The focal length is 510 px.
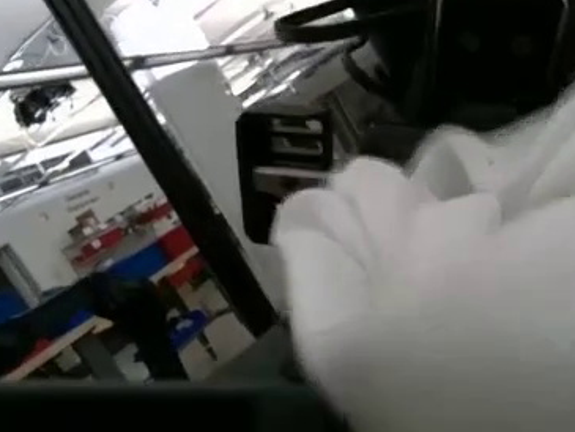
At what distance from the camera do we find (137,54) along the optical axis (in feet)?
12.083

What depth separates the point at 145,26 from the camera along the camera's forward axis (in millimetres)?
3757

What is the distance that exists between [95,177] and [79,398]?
15.982 ft

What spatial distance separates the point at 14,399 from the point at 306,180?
165mm

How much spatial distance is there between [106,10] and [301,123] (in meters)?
3.997

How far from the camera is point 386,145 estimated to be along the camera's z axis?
0.170 m

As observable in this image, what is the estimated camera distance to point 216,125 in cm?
409.6

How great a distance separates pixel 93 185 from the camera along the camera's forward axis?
4.629m

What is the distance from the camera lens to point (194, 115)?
405.1 centimetres

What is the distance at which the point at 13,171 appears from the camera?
444.5 cm

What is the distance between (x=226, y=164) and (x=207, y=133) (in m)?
0.278

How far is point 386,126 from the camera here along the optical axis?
176mm

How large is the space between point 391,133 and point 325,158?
3.6cm

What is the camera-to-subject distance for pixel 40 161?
449.5cm

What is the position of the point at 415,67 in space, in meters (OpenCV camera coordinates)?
(0.058, -0.068, 0.227)

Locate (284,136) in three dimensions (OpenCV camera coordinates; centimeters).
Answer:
(0.0, -3.0, 19.8)

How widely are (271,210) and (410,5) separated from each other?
0.112m

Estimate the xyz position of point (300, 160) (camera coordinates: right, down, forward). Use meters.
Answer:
(0.006, -0.022, 0.202)
